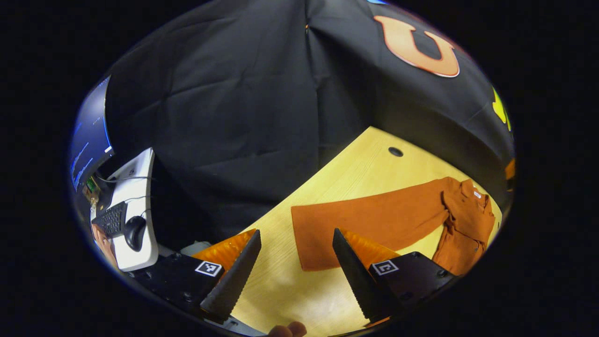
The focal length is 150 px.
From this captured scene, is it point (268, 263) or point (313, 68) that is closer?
point (268, 263)

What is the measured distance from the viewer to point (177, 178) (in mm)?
537

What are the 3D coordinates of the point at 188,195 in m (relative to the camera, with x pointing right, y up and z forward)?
(-0.580, -0.143, 0.623)

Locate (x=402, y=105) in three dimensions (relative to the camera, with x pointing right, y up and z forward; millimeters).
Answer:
(359, 261, 377)

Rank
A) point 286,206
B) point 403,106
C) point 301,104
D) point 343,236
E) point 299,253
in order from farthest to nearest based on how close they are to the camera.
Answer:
1. point 301,104
2. point 403,106
3. point 286,206
4. point 299,253
5. point 343,236

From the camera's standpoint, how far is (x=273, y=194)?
812 millimetres

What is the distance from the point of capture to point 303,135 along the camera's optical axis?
0.615 meters

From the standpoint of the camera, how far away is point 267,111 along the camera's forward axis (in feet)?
1.644

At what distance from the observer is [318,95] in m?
0.517

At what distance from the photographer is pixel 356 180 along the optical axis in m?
0.304

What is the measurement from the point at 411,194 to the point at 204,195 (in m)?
0.850

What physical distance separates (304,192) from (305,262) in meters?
0.144

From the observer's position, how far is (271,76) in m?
0.415

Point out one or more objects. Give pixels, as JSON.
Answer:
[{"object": "monitor", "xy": [89, 135]}, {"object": "white side desk", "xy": [135, 206]}]

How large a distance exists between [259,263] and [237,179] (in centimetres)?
56.7

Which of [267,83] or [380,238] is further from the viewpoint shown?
[267,83]

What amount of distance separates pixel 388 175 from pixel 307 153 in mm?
422

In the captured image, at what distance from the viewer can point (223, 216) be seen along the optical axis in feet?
2.708
